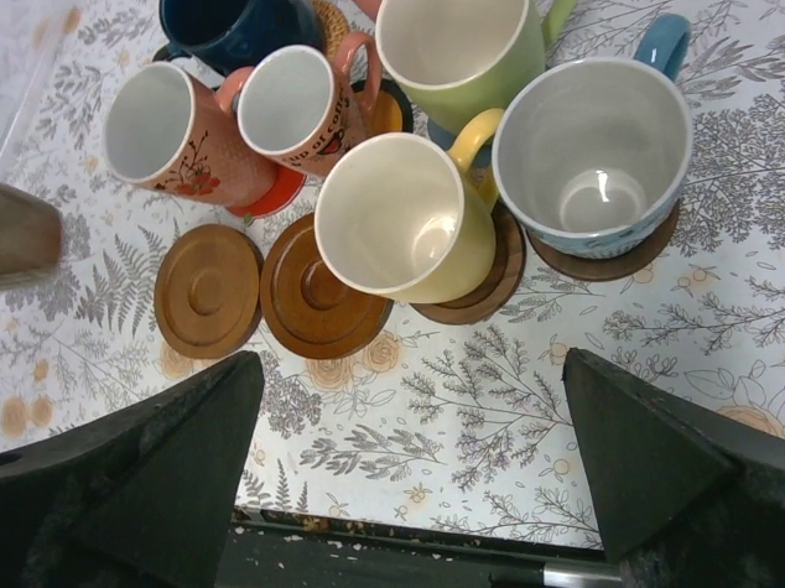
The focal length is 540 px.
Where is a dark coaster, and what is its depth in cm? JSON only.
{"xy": [473, 308], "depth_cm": 34.4}
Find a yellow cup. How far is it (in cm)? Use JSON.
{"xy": [404, 223], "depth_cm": 33.9}
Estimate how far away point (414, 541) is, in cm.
34.7
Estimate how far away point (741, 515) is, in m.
0.07
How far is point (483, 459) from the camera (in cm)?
33.7
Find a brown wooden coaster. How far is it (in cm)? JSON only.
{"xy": [323, 318], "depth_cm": 38.4}
